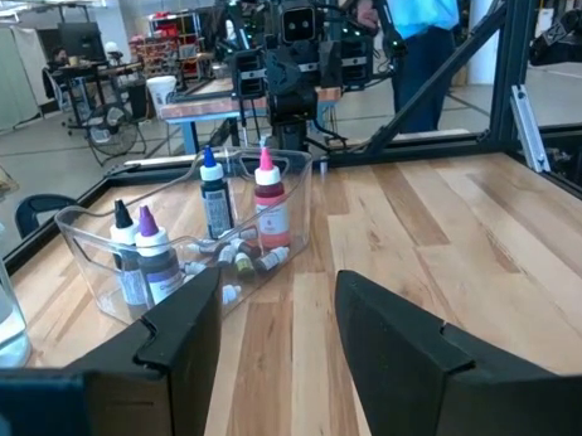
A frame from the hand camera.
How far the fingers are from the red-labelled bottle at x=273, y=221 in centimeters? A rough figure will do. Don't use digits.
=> thirty-four centimetres
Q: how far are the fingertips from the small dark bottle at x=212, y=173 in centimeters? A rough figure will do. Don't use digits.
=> forty centimetres
